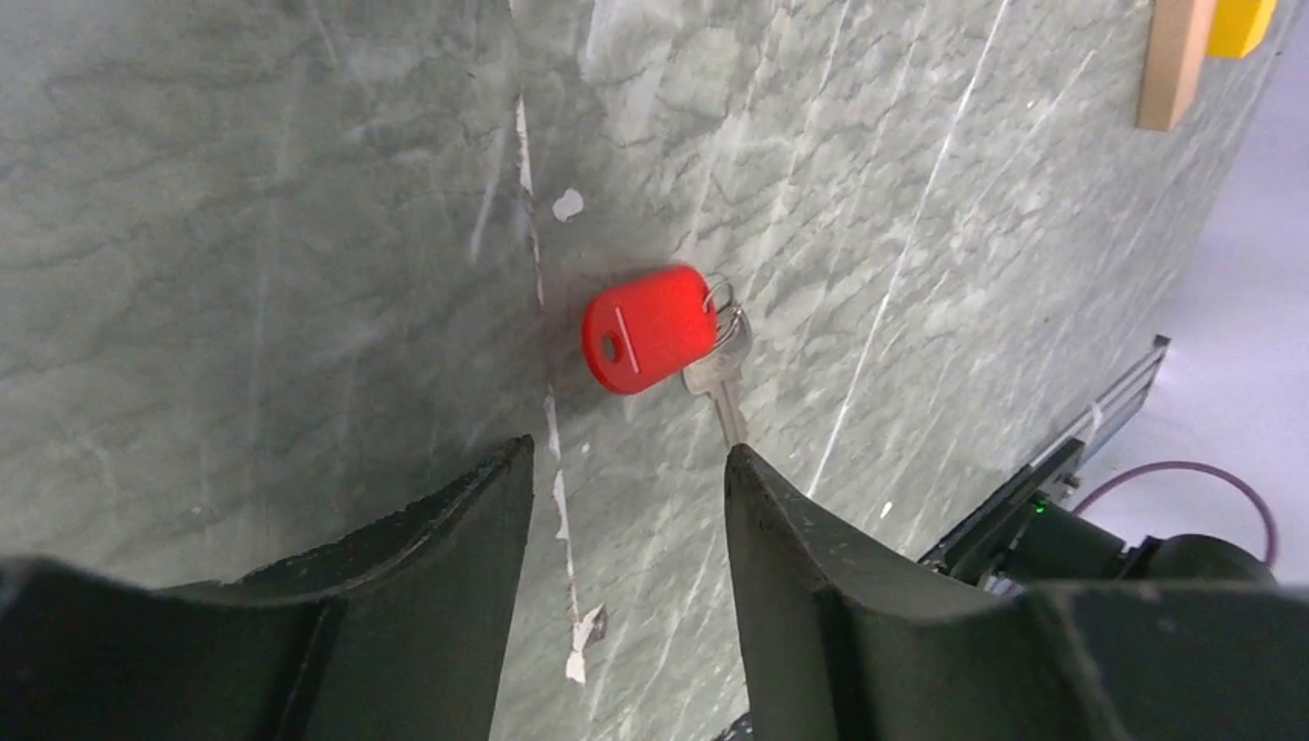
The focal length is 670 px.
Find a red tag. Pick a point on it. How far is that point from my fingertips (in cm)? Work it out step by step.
Where the fingertips would meet: at (625, 453), depth ≈ 14.9 cm
Red tag: at (647, 320), depth ≈ 14.3 cm
Forward = object depth - fingertip depth = 14.3 - 14.9 = -0.6 cm
Right of the fingertips ≈ 0.5 cm
Down from the fingertips ≈ -2.9 cm
Total distance = sqrt(forward^2 + right^2 + down^2) = sqrt((-0.6)^2 + 0.5^2 + (-2.9)^2) = 3.0 cm
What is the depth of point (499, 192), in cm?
12.3
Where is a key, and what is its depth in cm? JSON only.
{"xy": [710, 377], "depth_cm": 18.5}
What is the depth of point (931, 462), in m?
0.33
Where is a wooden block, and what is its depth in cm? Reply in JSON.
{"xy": [1184, 37], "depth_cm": 28.3}
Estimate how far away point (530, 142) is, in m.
0.12
